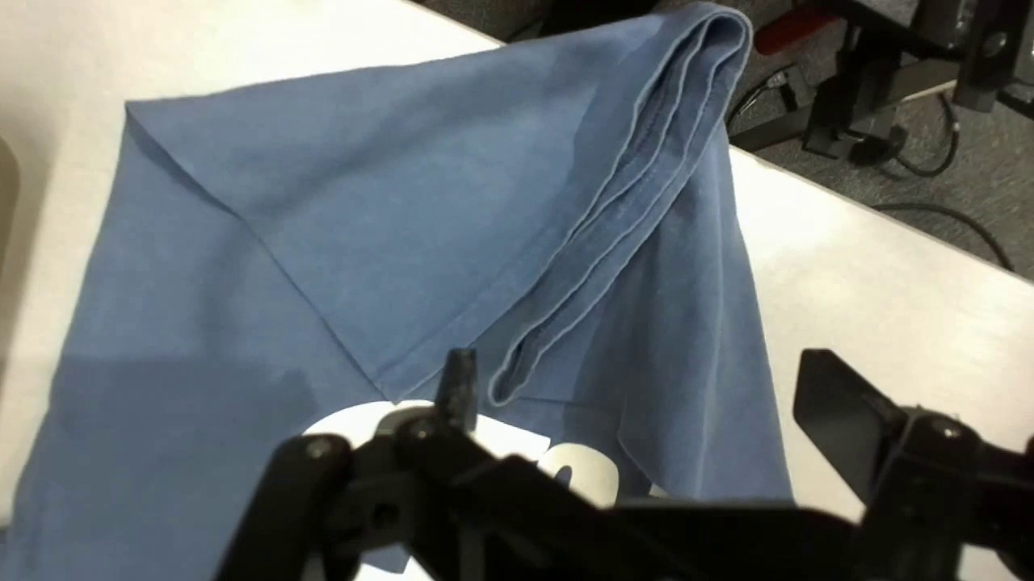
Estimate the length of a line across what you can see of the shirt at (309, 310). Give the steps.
Physical size ≈ 34.8 cm
Edge pixels: (63, 345), (746, 250)
Apparent size = √((746 − 63)² + (345 − 250)²) = 690 px
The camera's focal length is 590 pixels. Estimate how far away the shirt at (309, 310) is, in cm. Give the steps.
Depth = focal length × physical size / apparent size = 590 × 34.8 / 690 = 29.8 cm
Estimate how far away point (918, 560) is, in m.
0.074
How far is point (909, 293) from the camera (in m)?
0.332
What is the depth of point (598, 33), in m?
0.285
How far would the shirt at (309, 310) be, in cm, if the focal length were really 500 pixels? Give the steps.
Depth = focal length × physical size / apparent size = 500 × 34.8 / 690 = 25.2 cm
